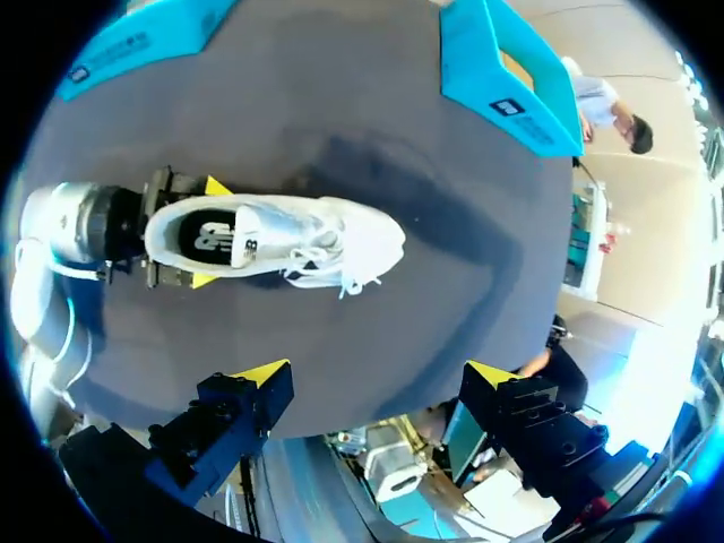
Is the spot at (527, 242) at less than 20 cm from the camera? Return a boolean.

false

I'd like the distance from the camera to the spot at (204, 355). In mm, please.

about 259 mm

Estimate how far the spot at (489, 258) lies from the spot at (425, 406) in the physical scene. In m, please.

about 0.359 m

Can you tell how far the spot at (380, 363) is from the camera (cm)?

about 39.3 cm

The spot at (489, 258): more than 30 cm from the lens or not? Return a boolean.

true

